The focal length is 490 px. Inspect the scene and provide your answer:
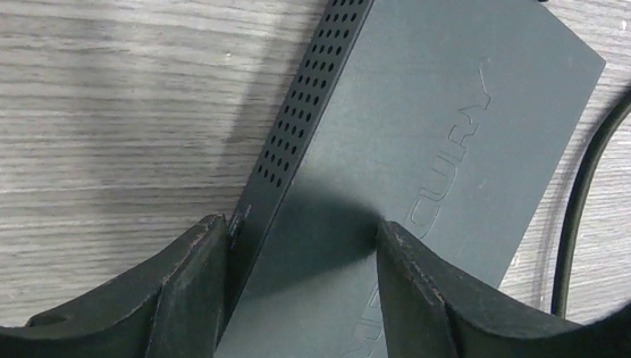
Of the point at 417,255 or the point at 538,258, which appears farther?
the point at 538,258

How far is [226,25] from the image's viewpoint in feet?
0.45

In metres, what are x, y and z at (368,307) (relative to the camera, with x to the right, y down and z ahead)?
(0.017, 0.041, 0.157)

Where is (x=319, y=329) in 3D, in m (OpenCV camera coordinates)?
(0.001, 0.045, 0.149)

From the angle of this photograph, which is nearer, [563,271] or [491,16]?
[491,16]

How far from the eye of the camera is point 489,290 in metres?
0.09

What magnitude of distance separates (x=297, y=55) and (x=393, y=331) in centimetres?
8.4

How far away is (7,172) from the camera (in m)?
0.12

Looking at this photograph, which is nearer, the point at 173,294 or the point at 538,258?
the point at 173,294

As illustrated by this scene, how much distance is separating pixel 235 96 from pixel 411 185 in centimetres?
6.0

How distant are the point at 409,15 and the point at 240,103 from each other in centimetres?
5.5

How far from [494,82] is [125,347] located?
133 millimetres

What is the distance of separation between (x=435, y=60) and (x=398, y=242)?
0.190 ft

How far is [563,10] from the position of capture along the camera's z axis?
19.5 cm

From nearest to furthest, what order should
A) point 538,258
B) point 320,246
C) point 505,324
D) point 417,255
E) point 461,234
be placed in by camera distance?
1. point 505,324
2. point 417,255
3. point 320,246
4. point 461,234
5. point 538,258

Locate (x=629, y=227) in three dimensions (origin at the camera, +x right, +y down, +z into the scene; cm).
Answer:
(16.5, 2.6, 25.8)

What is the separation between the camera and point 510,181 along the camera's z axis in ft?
0.56

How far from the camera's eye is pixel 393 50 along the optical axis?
0.14m

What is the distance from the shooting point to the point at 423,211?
15.6 cm

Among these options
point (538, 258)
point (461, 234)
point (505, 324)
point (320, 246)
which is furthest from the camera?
point (538, 258)

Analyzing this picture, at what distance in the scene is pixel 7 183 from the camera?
123 mm

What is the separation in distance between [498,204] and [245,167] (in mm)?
88

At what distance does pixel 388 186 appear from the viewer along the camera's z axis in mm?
147
